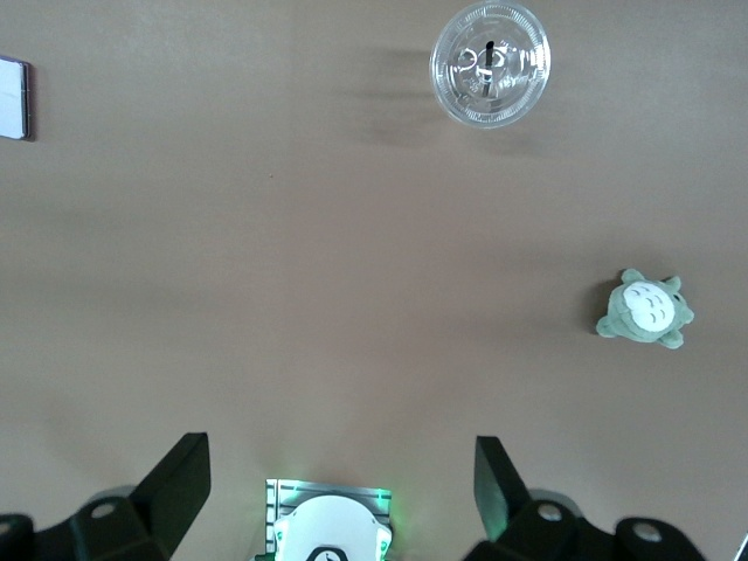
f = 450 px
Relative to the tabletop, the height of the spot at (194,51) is 0.0 cm.
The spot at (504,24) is 14.8 cm above the tabletop.
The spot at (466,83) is 14.7 cm above the tabletop.
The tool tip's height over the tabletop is 42.7 cm.
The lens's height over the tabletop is 56.1 cm.
